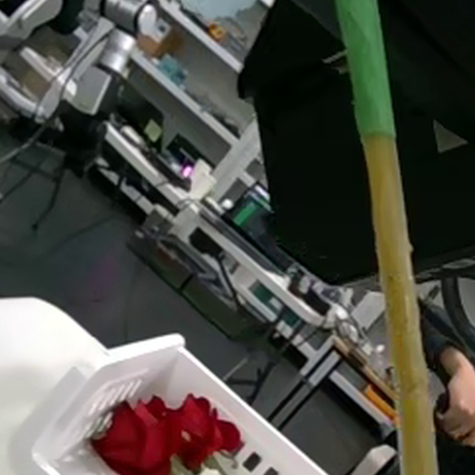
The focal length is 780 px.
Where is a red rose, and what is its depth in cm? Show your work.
Position in the image: (140, 444)
Opposite edges: (114, 412), (171, 469)
Size in pixels = sqrt((171 - 114)**2 + (469 - 412)**2) = 81 px
Physical size ~ 7.7 cm
Distance from the camera = focal length * physical size / size in pixels = 780 * 7.7 / 81 = 74.1 cm
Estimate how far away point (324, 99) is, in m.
0.148
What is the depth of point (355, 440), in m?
4.836
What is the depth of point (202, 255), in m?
5.310
